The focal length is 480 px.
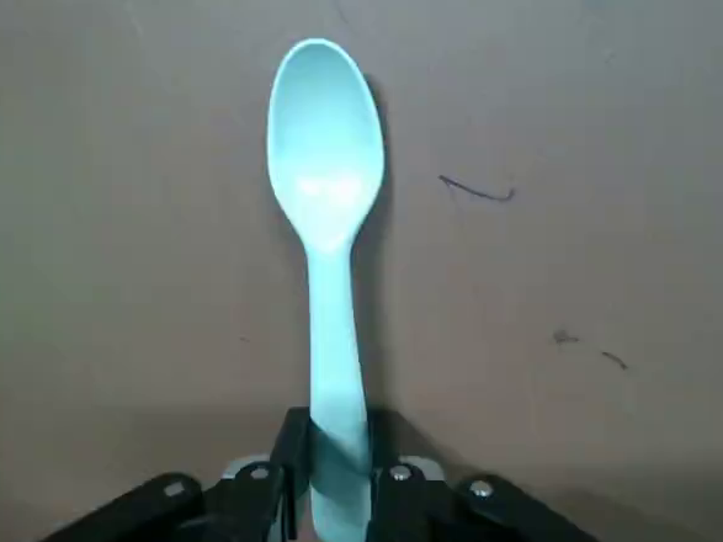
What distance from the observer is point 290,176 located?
0.137m

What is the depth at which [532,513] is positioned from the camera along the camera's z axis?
93 millimetres

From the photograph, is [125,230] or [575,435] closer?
[575,435]

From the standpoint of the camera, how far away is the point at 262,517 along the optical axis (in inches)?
3.56

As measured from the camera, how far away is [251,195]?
0.155 meters

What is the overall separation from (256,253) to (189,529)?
8.9cm

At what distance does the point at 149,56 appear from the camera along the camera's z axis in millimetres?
158

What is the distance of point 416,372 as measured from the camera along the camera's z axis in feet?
0.483

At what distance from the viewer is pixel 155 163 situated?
0.553ft

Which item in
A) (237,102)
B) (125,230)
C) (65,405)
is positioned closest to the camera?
(237,102)

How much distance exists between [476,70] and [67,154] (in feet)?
0.518

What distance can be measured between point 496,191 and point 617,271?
36mm

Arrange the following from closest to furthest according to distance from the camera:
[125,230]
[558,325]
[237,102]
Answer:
1. [558,325]
2. [237,102]
3. [125,230]

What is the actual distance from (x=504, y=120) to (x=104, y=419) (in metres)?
0.211

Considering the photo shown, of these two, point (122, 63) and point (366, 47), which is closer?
point (366, 47)

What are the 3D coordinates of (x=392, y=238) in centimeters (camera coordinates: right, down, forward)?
(0.9, -1.0, 14.0)

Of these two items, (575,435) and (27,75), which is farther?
(27,75)

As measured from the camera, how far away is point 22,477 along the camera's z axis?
260mm

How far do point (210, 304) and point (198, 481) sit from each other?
0.082 meters

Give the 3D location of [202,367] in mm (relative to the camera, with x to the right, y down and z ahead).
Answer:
(-61, 37, 184)

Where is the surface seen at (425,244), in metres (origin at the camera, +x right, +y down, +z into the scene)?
(0.018, -0.008, 0.136)

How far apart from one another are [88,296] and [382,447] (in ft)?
0.484

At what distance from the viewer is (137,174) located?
6.82 inches
